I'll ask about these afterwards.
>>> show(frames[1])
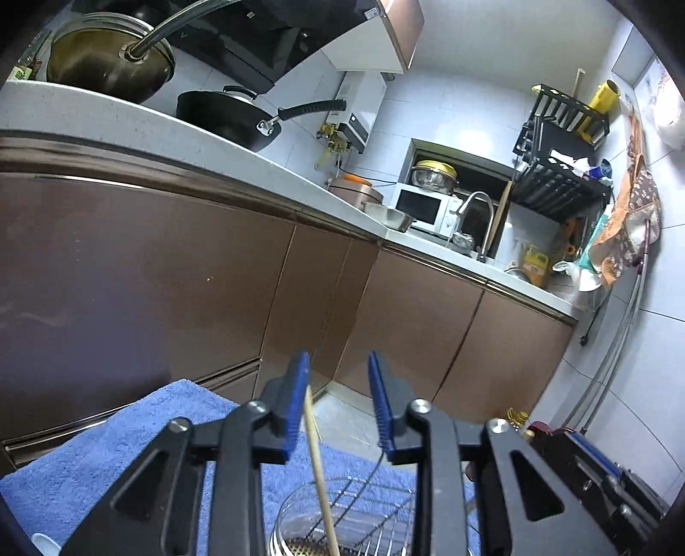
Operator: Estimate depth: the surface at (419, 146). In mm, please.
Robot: 1528 millimeters
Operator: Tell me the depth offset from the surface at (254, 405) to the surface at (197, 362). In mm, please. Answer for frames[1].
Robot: 297 millimeters
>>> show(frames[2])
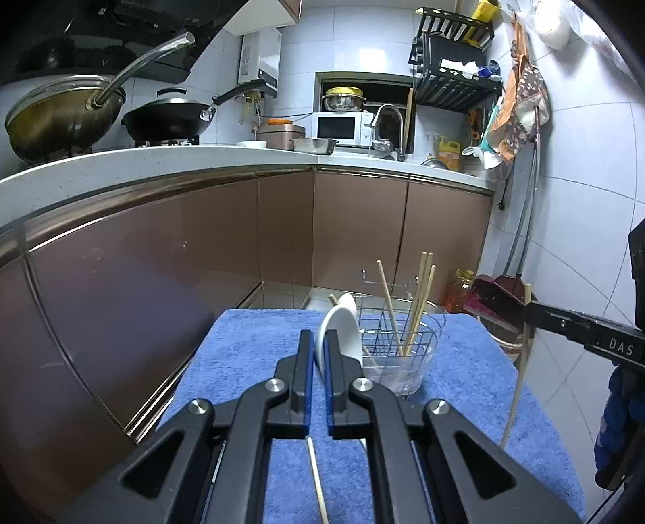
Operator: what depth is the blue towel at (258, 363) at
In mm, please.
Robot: 384 millimeters
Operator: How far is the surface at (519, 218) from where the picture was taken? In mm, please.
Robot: 779 millimeters
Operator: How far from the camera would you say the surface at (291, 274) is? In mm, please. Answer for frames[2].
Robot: 1019 millimeters
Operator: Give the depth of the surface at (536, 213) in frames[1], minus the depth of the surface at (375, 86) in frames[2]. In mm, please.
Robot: -254 millimeters
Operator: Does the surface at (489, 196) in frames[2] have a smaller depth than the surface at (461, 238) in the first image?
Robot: yes
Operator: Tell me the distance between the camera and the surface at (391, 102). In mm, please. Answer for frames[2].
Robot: 1449 millimeters
